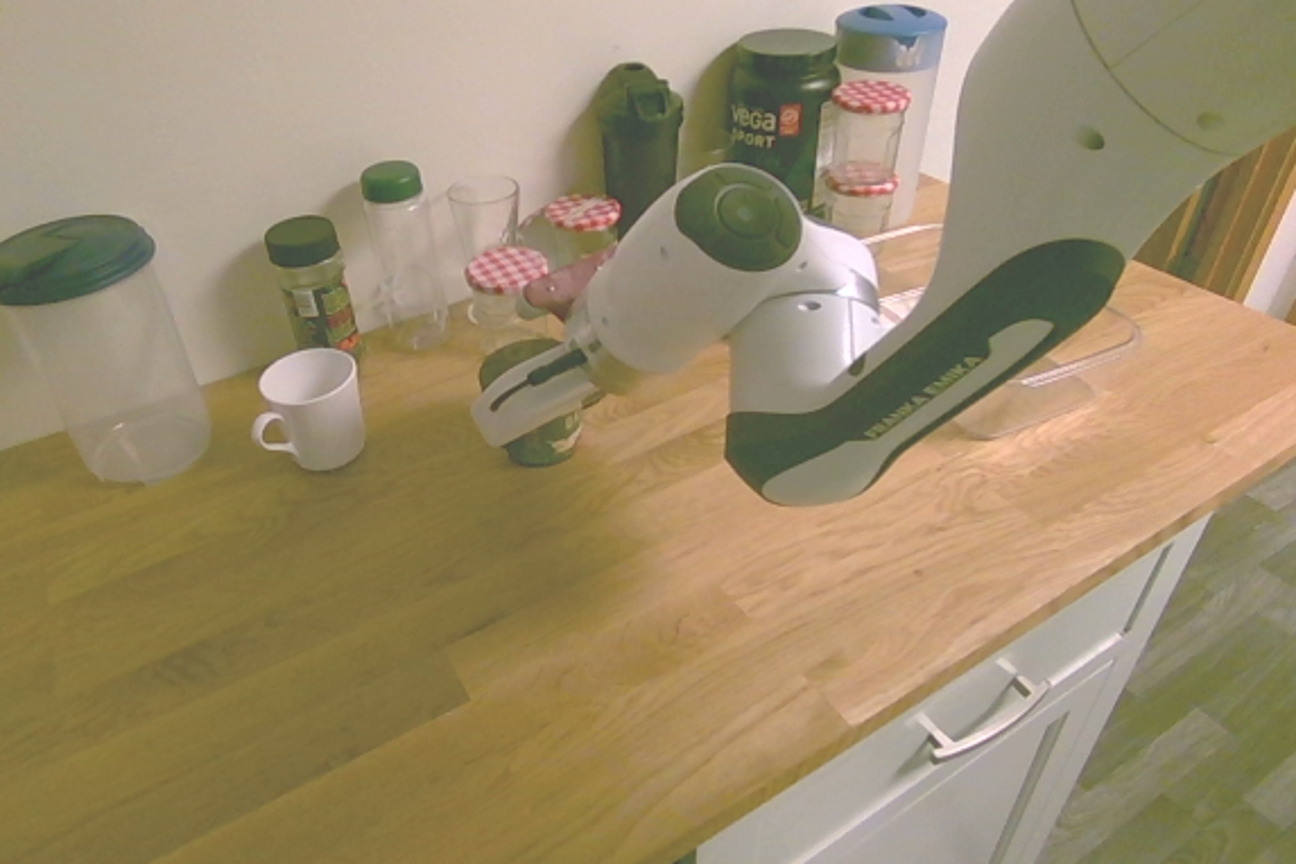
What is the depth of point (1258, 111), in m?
0.277
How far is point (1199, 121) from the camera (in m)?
0.285
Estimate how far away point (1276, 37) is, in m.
0.261
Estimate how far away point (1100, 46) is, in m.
0.293
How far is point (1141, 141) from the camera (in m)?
0.298
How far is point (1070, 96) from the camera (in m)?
0.305
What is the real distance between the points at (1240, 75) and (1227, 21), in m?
0.018
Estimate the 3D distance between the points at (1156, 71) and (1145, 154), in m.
0.029
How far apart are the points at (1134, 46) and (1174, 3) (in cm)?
1.6
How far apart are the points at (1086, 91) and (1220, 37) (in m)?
0.039
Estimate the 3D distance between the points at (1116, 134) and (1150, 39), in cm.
3.1
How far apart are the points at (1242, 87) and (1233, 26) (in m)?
0.020
